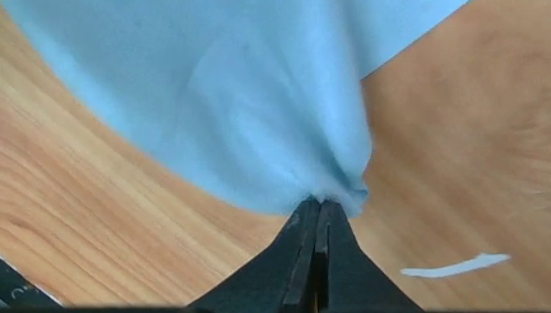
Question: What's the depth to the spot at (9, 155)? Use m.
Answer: 0.197m

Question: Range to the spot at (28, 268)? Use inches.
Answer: 8.3in

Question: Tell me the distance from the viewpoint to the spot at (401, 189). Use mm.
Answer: 171mm

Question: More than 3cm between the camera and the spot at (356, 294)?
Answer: Yes

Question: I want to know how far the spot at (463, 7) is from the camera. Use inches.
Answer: 5.9in

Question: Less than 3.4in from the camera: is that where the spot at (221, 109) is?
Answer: No

